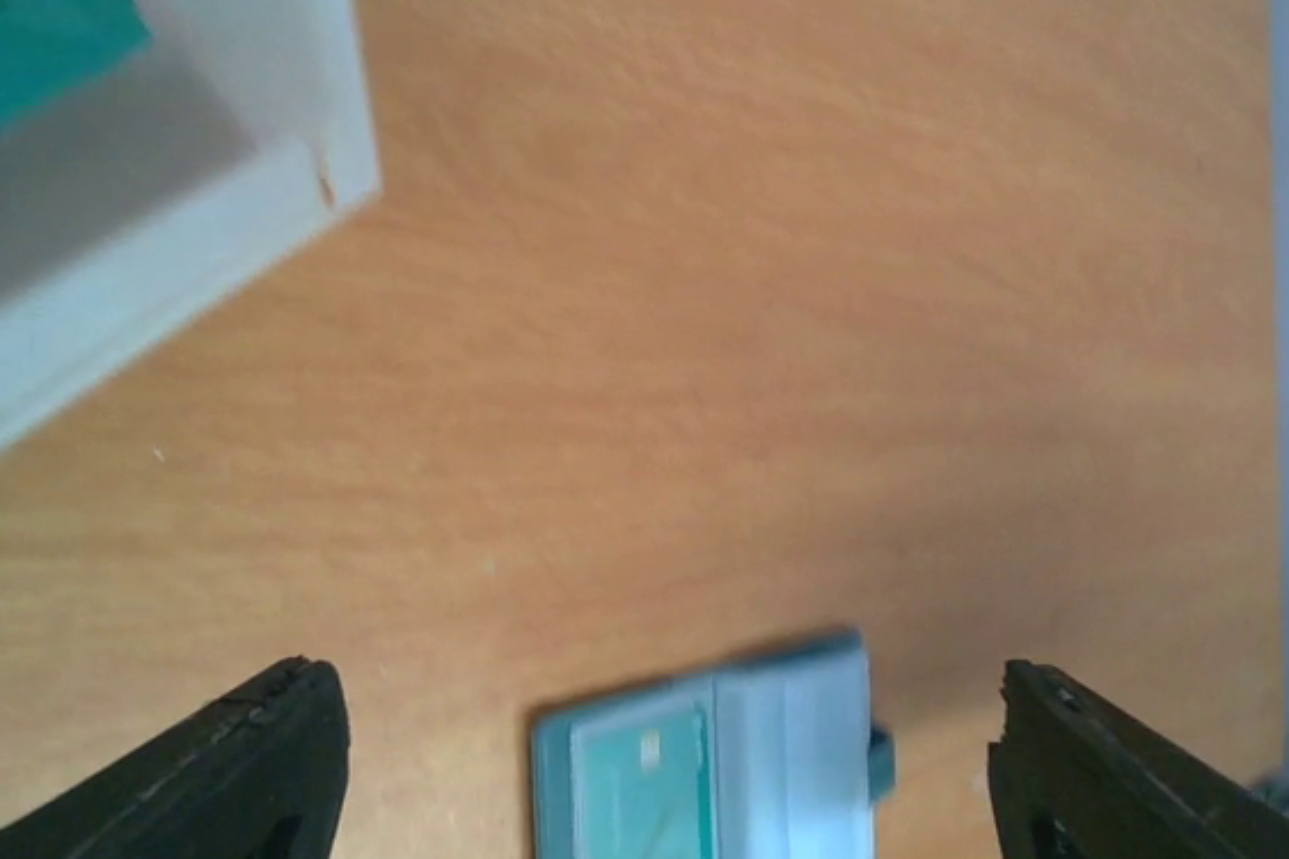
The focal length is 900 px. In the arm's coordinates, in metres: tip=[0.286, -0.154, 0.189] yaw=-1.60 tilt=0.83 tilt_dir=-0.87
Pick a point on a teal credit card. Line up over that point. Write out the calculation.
Teal credit card: pixel (35, 8)
Where the gripper would land: (240, 551)
Error right in the image: about -0.052 m
Error up in the image: about 0.126 m
Image right, in the arm's axes = (cos(yaw), sin(yaw)) = (cos(-1.60), sin(-1.60)) = (-0.029, -1.000)
Image up, in the arm's axes = (-sin(yaw), cos(yaw)) = (1.000, -0.029)
Move = error right * image right + error up * image up = -0.052 * (-0.029, -1.000) + 0.126 * (1.000, -0.029) = (0.128, 0.048) m
Target = tip + move = (0.286, -0.154) + (0.128, 0.048) = (0.414, -0.106) m
Distance to move = sqrt(0.128^2 + 0.048^2) = 0.137 m
Lined up before moving (within 0.02 m)? 0.137 >= 0.02, so no
